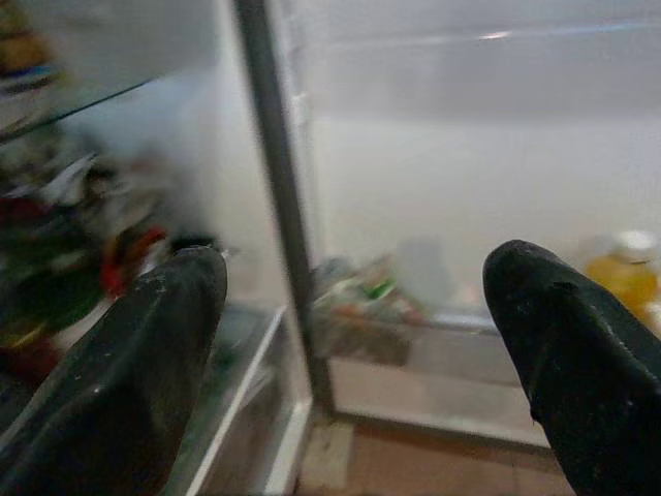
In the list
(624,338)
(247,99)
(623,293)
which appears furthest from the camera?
(247,99)

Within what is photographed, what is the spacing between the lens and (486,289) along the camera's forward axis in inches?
4.04

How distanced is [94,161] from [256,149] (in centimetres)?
19.9

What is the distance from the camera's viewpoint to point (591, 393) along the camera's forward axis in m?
0.065

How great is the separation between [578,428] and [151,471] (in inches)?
2.70

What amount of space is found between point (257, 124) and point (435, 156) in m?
0.226

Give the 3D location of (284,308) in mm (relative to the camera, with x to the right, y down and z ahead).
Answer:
(-83, 105, 720)

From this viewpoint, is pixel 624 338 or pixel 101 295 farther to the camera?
pixel 101 295

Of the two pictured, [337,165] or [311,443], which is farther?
[311,443]

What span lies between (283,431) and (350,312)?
389mm

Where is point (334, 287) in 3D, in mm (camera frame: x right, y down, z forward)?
(1, 56, 577)

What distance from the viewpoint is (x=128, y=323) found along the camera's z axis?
6.5 centimetres

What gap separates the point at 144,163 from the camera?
604 millimetres

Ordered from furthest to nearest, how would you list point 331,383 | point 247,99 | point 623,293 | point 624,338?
point 331,383 → point 247,99 → point 623,293 → point 624,338

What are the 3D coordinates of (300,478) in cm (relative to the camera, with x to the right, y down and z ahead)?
(-6.7, 46.9, 85.2)

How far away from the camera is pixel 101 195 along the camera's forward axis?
0.530 metres

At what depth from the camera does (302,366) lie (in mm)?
810

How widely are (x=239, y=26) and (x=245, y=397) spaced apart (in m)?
0.476

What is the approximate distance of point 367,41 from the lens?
44.2 cm

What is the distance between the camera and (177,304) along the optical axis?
0.237ft

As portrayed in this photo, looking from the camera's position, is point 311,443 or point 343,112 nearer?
point 343,112

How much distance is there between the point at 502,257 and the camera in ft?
0.321

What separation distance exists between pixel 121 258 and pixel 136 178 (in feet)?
0.355
